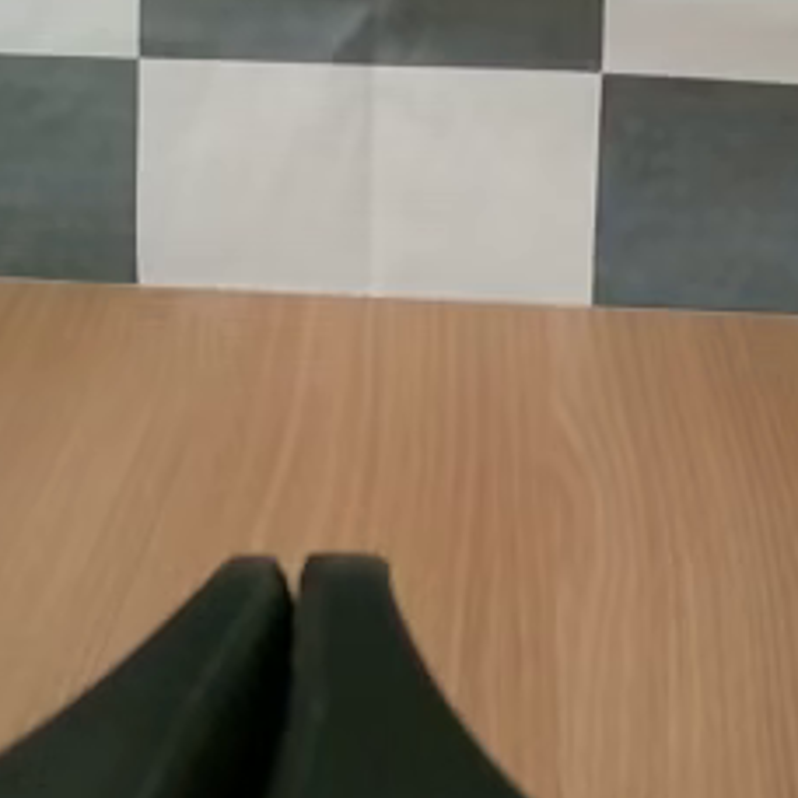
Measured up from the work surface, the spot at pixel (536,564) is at 0.0 in.
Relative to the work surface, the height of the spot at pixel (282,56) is 2.1 in.
